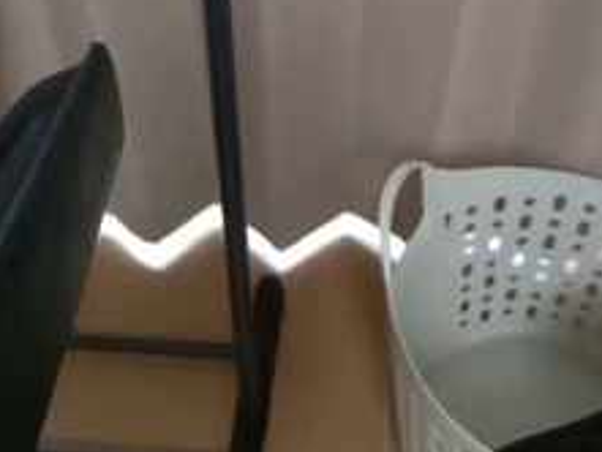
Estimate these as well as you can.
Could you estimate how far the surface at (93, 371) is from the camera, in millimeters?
Approx. 1195 mm

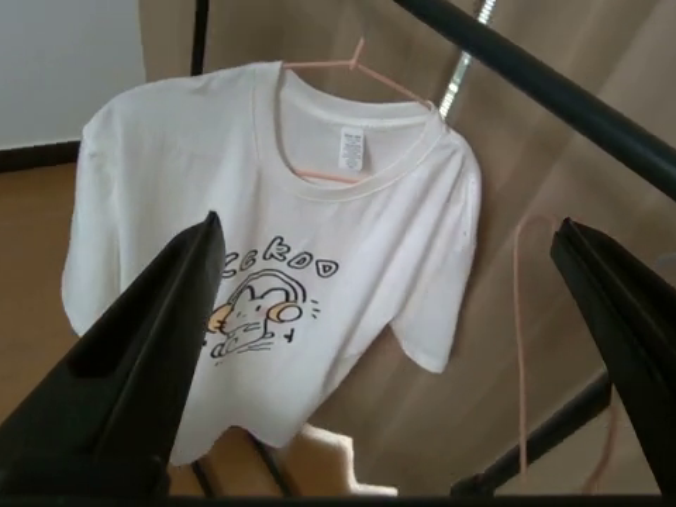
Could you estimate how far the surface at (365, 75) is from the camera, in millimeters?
Approx. 797 mm

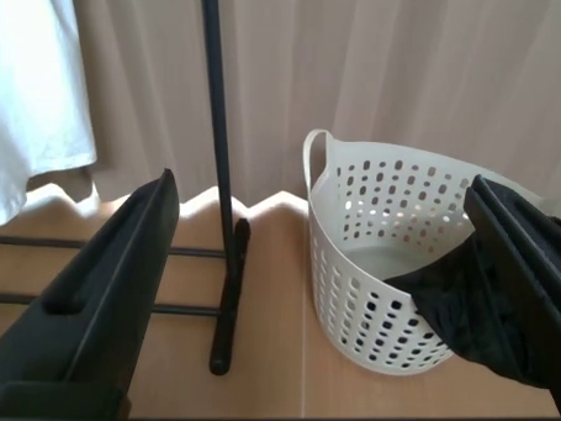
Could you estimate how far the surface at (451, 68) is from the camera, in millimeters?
Approx. 803 mm

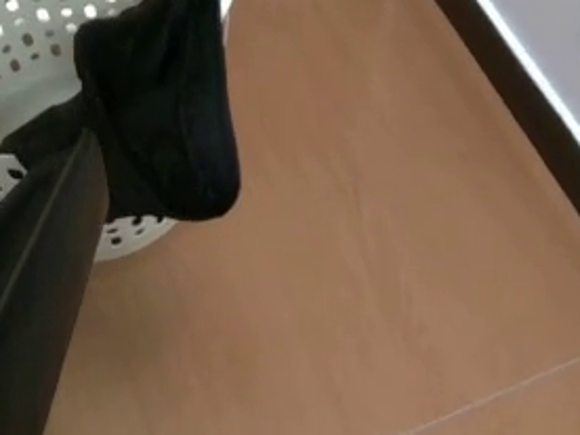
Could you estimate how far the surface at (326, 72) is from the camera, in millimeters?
Approx. 1119 mm

